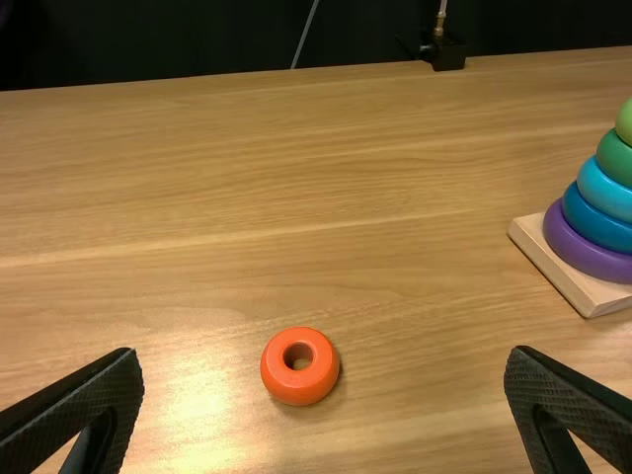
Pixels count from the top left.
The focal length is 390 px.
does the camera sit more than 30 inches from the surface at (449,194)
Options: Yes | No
No
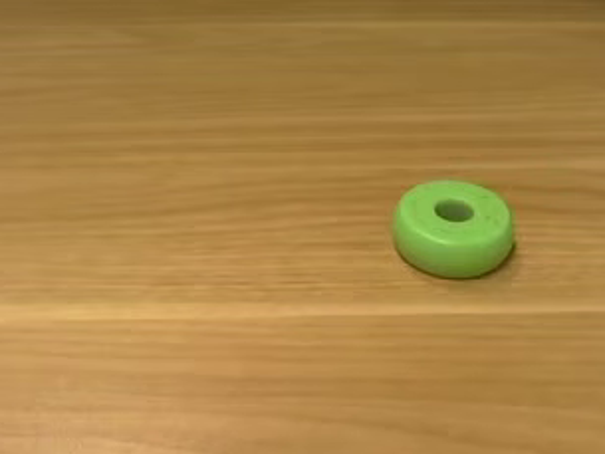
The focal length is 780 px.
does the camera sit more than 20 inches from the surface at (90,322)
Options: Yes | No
No
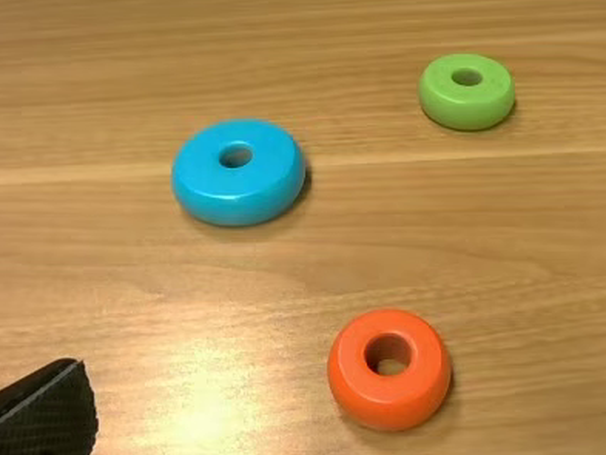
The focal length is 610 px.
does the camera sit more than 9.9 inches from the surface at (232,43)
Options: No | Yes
Yes
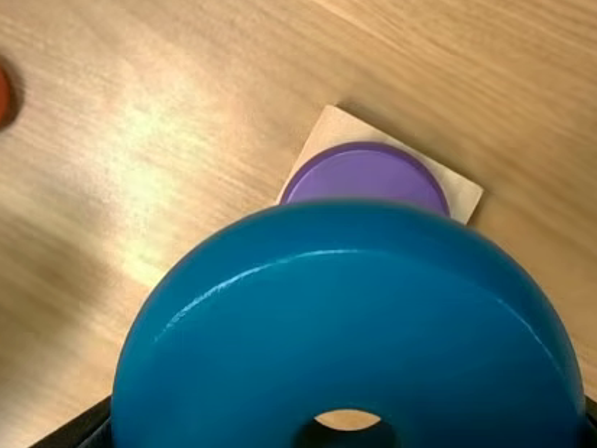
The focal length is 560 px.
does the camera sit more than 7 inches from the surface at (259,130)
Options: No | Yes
Yes
